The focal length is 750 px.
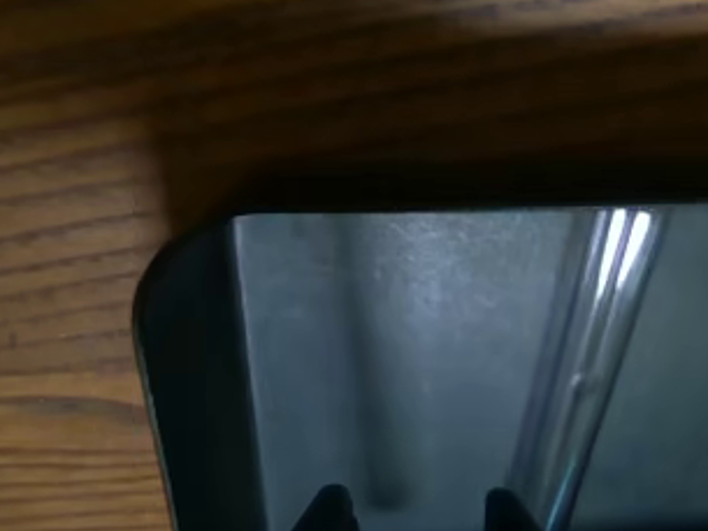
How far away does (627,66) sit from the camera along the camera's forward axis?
0.148m

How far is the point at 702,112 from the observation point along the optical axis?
0.152m

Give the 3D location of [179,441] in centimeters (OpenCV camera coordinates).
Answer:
(-3.1, 3.2, 13.9)

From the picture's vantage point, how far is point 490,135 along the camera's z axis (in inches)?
6.03

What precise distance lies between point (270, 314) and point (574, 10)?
90 mm

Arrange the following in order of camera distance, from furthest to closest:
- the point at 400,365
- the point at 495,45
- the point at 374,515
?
the point at 374,515 > the point at 400,365 > the point at 495,45

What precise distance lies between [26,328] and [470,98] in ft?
0.356

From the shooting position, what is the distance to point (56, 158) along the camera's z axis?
0.155 metres

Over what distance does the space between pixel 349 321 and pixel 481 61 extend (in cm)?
6.3

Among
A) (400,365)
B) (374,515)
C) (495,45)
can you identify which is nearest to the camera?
(495,45)

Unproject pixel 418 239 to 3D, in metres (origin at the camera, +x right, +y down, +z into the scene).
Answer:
(0.014, -0.006, 0.161)

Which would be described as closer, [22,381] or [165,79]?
[165,79]

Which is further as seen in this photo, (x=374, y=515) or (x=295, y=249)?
(x=374, y=515)

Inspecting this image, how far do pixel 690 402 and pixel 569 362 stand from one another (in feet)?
0.118

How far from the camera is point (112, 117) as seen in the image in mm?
151

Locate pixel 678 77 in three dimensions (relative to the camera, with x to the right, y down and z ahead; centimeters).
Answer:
(6.7, -3.9, 14.9)

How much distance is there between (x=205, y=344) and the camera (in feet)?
0.490

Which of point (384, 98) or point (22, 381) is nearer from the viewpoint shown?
point (384, 98)

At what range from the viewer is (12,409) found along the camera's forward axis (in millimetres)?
182

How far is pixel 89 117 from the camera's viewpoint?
0.495 feet

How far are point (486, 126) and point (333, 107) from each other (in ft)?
0.103

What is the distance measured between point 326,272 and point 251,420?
42mm

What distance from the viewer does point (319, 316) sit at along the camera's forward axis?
16.9 cm
